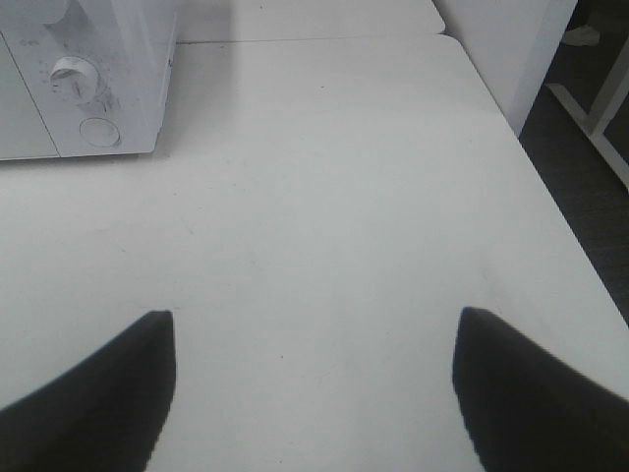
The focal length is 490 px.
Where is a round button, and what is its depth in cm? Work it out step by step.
Position in the image: (97, 132)
Endpoints: (80, 132), (118, 132)
Apparent size = 118 − 80 = 38 px
True size ≈ 3.5 cm
Distance = focal length × true size / apparent size = 490 × 3.5 / 38 = 45.1 cm
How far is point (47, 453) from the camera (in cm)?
6.4
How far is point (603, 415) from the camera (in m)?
0.07
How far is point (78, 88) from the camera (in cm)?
42.1
